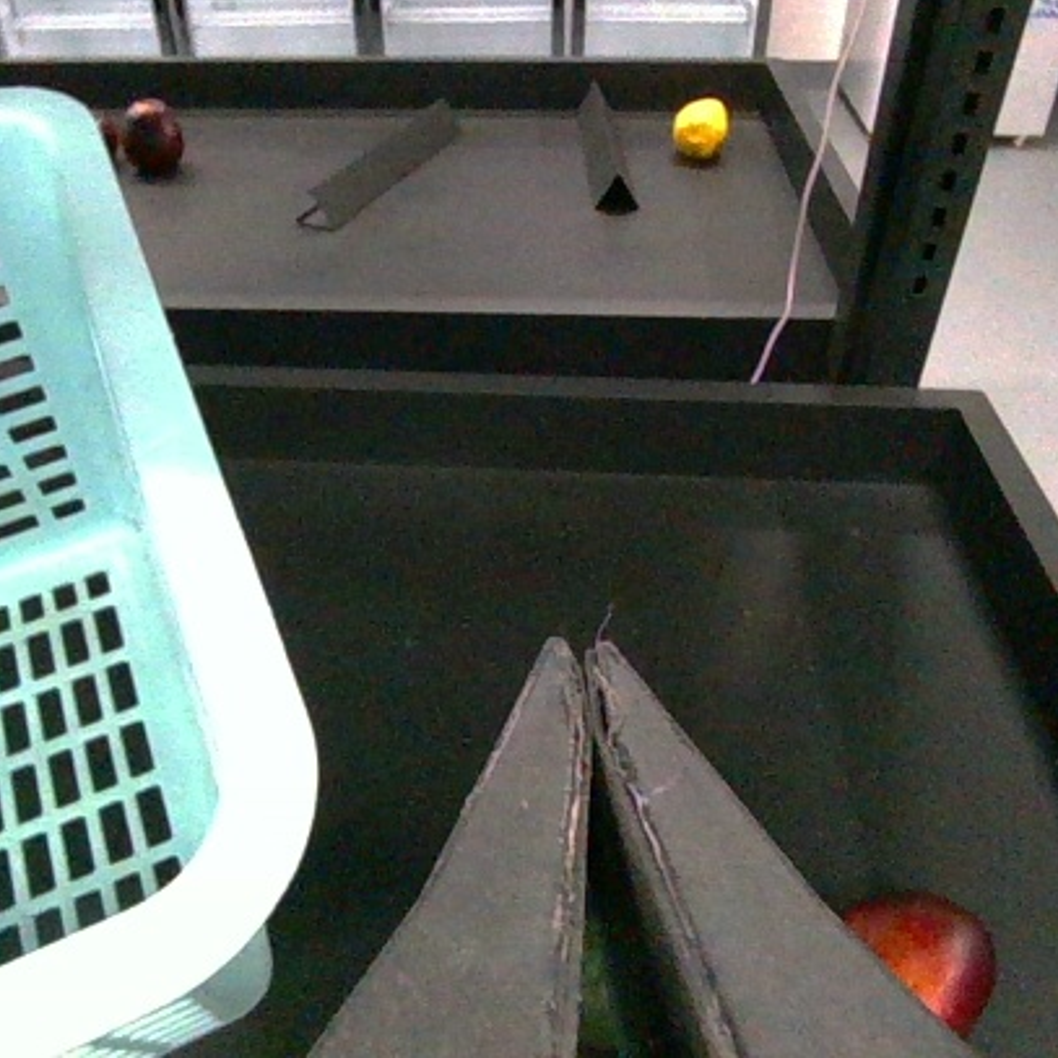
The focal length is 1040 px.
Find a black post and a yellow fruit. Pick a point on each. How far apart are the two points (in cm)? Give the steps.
Black post: at (950, 94), depth: about 64.6 cm
Yellow fruit: at (697, 128), depth: about 130.7 cm
Offset across the image: about 18.4 cm
Depth offset = 130.7 - 64.6 = 66.1 cm
Distance = sqrt(offset across the image^2 + depth offset^2) = sqrt(18.4^2 + 66.1^2) = 68.6 cm
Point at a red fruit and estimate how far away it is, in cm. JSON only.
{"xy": [929, 955], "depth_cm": 44.8}
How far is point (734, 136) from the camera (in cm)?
140.0
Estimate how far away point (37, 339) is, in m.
0.379
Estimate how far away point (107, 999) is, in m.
0.160
